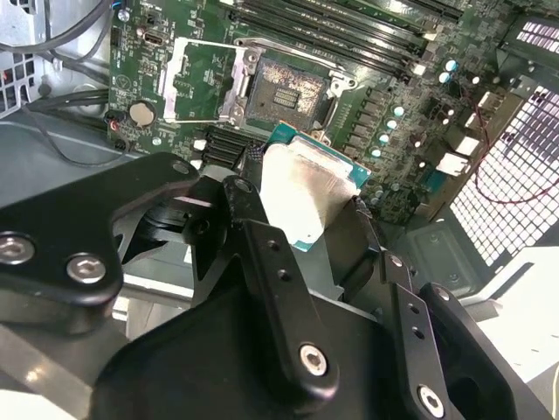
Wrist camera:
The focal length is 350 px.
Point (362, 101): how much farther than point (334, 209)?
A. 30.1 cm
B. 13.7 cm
B. 13.7 cm

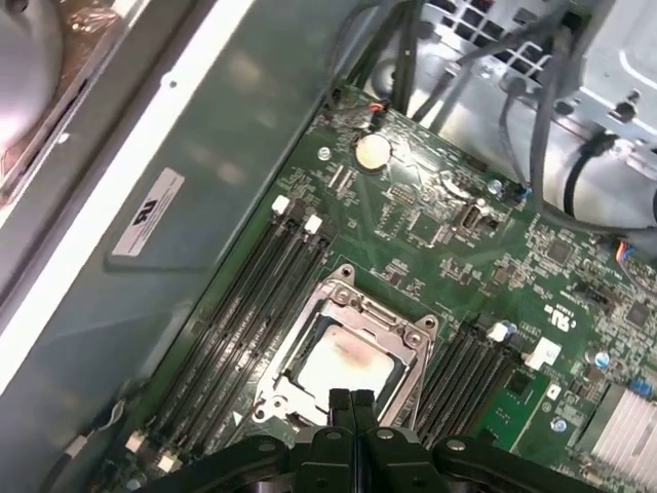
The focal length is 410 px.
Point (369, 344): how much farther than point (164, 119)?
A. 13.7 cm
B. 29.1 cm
A. 13.7 cm

